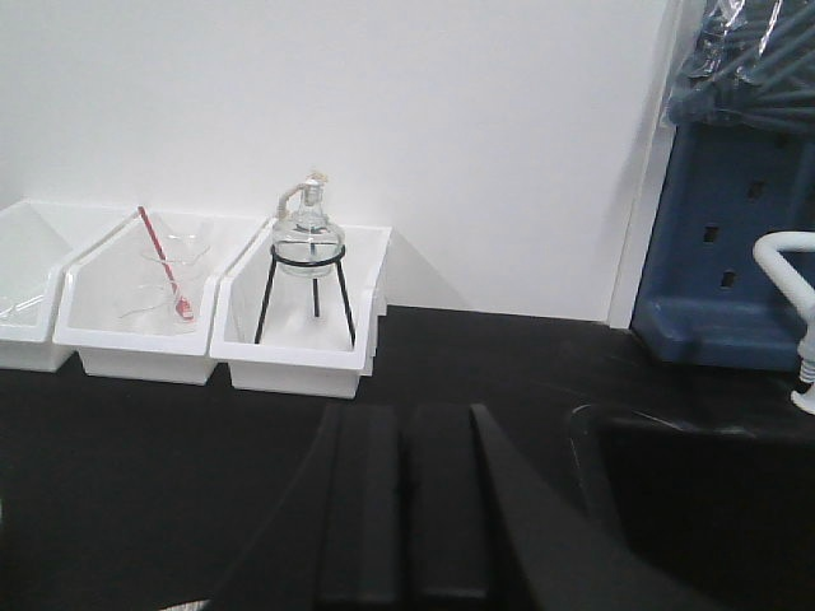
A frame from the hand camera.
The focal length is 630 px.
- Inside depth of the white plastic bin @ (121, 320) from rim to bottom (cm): 9.7 centimetres
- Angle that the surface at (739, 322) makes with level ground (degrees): 6°
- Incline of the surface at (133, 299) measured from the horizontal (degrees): 75°
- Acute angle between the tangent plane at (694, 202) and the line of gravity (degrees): 1°
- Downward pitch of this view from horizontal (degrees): 29°
